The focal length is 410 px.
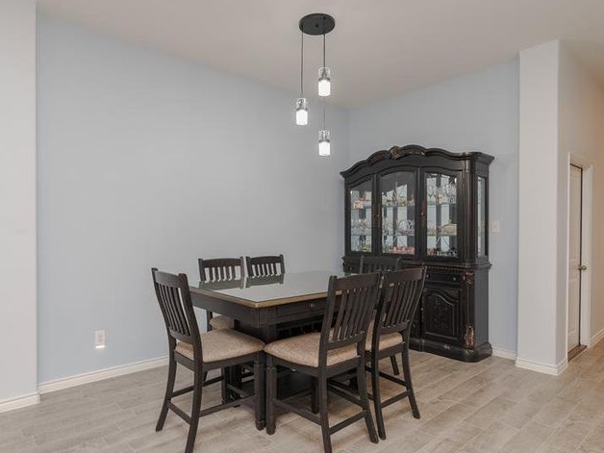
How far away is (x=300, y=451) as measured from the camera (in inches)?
89.0

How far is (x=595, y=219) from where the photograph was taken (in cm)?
460

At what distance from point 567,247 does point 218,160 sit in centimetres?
335

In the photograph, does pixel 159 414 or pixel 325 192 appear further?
pixel 325 192

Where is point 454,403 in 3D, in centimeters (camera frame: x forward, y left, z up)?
(293, -106, -124)

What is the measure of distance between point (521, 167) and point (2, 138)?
4.13 meters

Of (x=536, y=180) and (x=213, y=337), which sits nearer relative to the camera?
(x=213, y=337)

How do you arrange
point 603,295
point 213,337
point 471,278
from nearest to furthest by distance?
point 213,337
point 471,278
point 603,295

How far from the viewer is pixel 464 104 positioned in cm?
436

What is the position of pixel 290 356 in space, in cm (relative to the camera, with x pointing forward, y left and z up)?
(234, 7, -74)

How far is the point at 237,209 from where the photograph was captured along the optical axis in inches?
166

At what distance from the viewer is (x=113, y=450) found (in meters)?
2.22

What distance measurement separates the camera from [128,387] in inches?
122

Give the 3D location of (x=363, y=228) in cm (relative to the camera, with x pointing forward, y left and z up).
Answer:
(493, -72, -2)

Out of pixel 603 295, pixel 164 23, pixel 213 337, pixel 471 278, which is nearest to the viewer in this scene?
pixel 213 337

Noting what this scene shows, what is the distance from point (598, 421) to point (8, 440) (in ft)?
11.9

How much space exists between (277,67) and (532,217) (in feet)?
8.97

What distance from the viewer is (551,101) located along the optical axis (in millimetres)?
3602

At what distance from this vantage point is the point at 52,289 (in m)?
3.03

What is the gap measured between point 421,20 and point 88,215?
9.84 ft

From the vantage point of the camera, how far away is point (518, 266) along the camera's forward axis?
382cm

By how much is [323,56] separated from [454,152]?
5.61 feet
